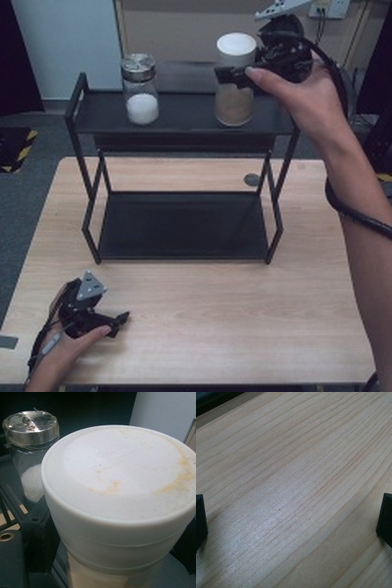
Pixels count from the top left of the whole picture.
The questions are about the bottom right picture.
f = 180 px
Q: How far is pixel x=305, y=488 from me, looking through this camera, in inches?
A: 4.5 inches.
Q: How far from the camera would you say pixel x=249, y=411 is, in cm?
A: 14.0 centimetres.
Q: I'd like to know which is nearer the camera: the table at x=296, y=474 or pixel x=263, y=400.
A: The table at x=296, y=474.
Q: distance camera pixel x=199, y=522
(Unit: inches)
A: 2.9 inches.
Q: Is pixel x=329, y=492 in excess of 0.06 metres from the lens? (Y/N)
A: Y.
